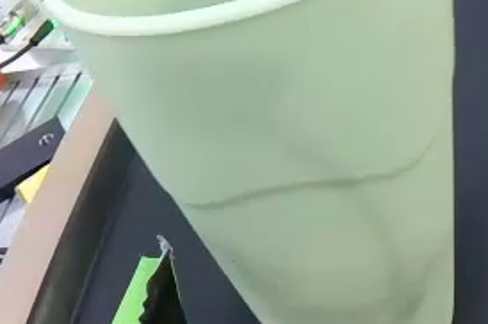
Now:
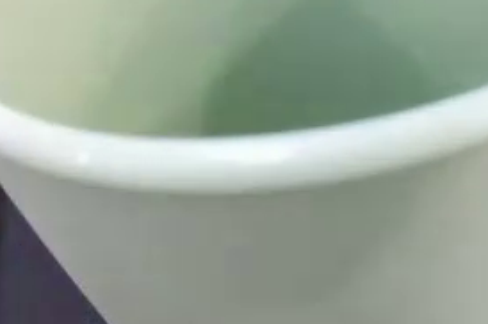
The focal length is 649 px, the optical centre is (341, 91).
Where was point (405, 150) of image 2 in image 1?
moved
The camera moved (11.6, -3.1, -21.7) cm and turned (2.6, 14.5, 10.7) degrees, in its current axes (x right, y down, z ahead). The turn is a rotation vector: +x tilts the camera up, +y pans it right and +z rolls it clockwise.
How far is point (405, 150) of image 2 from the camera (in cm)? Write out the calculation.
Match in image 1: it moved, so can't triangulate
Estimated depth ≈ 4.5 cm
